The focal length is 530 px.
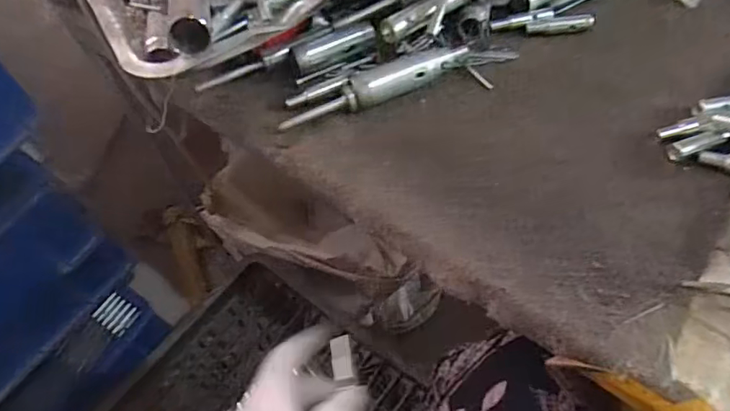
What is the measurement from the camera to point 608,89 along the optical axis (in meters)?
0.398

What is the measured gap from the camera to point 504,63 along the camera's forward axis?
424 mm

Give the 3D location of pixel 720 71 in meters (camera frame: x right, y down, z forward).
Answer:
(0.264, -0.099, 0.401)

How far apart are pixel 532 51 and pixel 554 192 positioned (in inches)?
5.78

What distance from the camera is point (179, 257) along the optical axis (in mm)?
1021

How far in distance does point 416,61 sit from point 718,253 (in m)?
0.233

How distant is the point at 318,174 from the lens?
37.0 centimetres

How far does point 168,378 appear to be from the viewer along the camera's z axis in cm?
64.9

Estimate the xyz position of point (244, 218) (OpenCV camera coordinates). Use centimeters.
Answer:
(-19.1, 2.0, 83.7)

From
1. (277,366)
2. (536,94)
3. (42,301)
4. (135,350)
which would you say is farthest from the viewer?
(135,350)

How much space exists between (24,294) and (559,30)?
67.7 cm

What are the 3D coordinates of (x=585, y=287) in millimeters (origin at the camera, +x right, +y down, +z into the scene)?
(126, 47, 306)

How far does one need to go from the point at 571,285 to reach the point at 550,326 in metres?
0.028

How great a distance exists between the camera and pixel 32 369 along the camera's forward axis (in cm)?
75.9

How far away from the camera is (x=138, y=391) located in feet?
2.066

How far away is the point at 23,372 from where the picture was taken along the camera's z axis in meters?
0.742

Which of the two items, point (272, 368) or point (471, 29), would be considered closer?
point (272, 368)

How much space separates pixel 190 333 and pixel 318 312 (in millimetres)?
168

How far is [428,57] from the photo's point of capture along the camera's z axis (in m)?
0.403

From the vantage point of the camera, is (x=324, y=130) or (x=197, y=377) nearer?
(x=324, y=130)

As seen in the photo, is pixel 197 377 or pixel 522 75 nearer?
pixel 522 75

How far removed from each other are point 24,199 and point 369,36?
0.451 metres

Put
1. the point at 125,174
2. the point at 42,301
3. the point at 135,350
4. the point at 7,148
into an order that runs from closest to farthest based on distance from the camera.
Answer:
the point at 7,148, the point at 42,301, the point at 135,350, the point at 125,174
